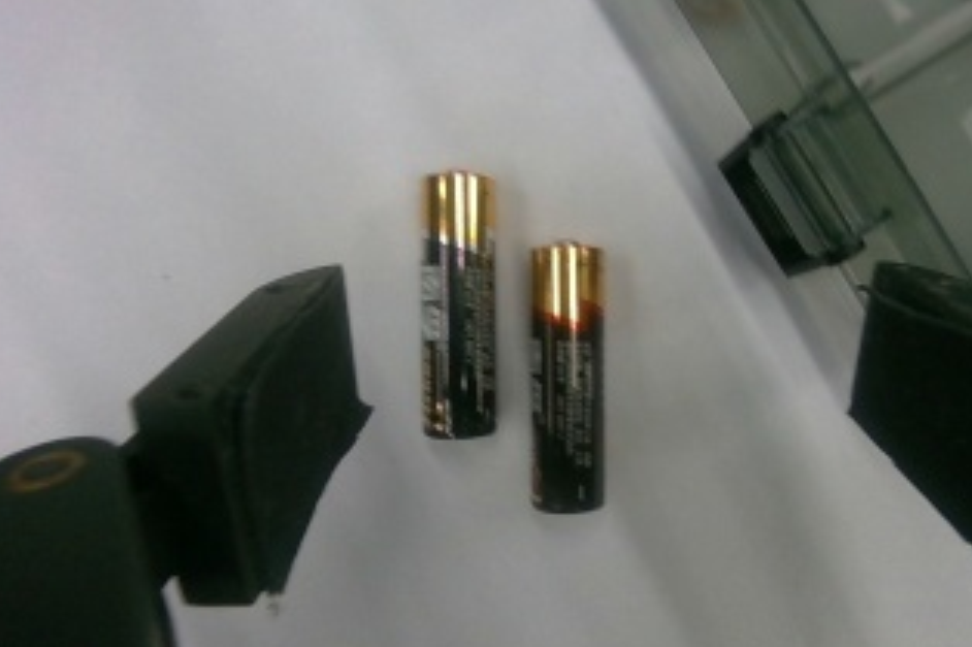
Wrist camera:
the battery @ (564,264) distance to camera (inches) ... 4.8
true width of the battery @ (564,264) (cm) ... 1.3
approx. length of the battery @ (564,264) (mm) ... 49
